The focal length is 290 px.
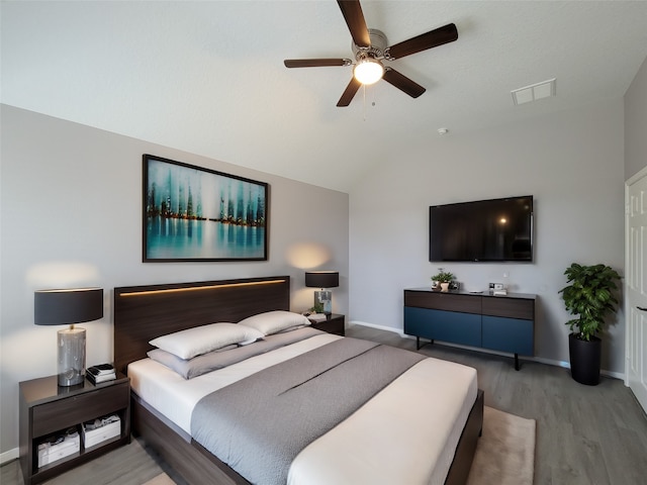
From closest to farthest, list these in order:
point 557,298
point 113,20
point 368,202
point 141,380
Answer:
point 113,20
point 141,380
point 557,298
point 368,202

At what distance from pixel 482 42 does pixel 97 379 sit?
3.91 meters

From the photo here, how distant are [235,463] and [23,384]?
178cm

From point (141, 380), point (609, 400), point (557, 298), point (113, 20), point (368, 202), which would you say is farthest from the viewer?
point (368, 202)

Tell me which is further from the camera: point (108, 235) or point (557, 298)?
point (557, 298)

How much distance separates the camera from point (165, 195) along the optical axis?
9.50ft

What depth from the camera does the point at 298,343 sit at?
9.49 ft

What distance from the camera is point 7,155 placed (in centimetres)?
206

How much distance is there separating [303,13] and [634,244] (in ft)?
11.9

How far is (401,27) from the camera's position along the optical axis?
2152mm

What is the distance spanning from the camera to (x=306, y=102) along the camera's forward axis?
3.09 meters

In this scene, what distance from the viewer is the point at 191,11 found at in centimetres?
193

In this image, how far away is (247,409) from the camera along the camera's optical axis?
1.61 m

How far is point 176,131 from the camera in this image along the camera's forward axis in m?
2.84

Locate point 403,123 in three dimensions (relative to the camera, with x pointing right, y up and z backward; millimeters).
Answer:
(1053, 1556, -3822)

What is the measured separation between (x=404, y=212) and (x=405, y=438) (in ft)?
12.6

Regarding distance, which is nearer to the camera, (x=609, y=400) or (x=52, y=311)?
(x=52, y=311)

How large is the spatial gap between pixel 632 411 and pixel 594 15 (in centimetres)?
323

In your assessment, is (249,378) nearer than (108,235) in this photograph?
Yes

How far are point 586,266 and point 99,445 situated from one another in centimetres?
493

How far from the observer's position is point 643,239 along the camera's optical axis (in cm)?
259

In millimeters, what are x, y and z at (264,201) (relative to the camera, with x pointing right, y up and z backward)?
(-780, 540, -3848)

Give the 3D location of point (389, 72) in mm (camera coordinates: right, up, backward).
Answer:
(487, 1253, -2146)
